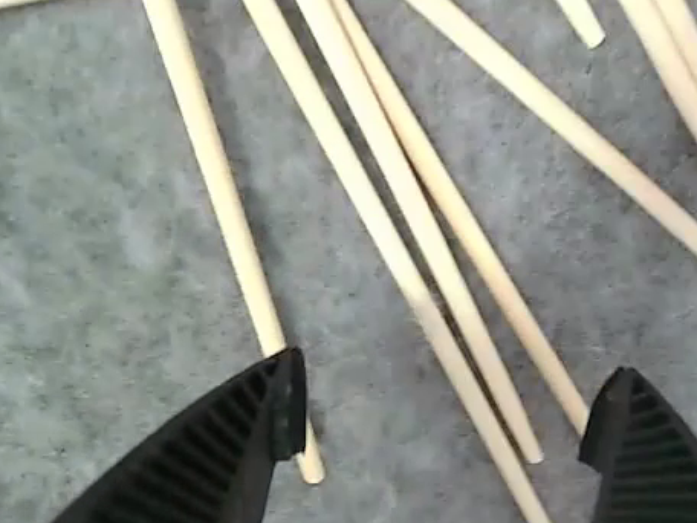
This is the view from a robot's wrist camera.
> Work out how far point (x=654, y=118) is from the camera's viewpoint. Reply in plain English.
Roughly 16.4 cm.
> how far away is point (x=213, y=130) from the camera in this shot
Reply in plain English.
Its depth is about 14.9 cm.
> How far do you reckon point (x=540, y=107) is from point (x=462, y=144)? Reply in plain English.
Close to 2.0 cm.
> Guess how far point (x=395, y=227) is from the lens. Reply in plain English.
Around 16.6 cm.
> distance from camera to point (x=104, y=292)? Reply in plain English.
Around 16.1 cm.
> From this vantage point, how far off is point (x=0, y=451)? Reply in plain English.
The depth is 17.3 cm.
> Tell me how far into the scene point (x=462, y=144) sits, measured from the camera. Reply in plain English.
Depth: 16.0 cm.
